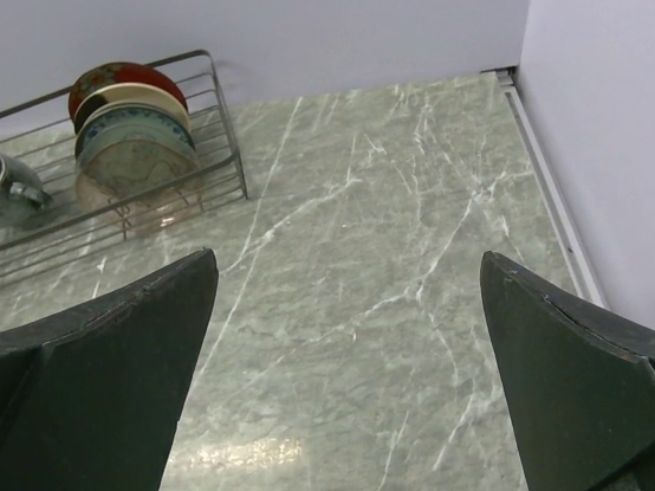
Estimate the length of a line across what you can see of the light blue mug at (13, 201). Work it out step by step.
True size ~ 9.3 cm
Edges: (13, 159), (13, 226)
Size in pixels = 226 - 159 = 67 px
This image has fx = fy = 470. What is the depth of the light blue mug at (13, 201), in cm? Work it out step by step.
Depth = focal length * true size / size in pixels = 470 * 9.3 / 67 = 65.2 cm
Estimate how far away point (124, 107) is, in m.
0.599
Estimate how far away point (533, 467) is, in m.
0.104
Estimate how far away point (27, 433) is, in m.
0.068
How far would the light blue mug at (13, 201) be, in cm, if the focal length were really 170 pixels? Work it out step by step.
Depth = focal length * true size / size in pixels = 170 * 9.3 / 67 = 23.6 cm
